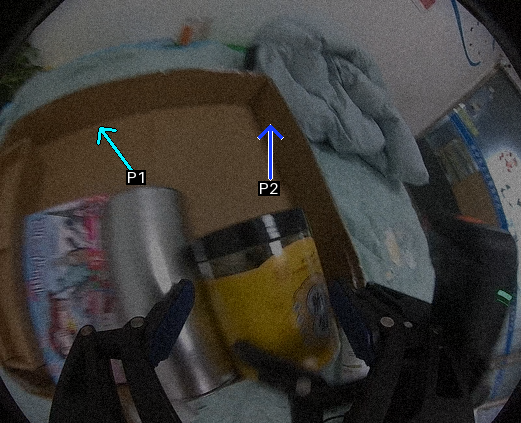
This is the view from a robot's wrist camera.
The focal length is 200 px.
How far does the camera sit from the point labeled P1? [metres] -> about 0.202 m
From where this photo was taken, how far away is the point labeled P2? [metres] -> about 0.267 m
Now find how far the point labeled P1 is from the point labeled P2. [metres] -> about 0.262 m
